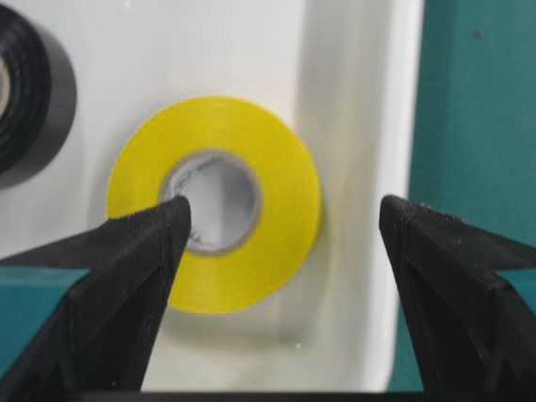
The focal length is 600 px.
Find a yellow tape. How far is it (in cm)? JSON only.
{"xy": [252, 248], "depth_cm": 20.2}
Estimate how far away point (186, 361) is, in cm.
22.1
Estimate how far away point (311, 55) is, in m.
0.23
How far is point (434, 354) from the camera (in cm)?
12.5
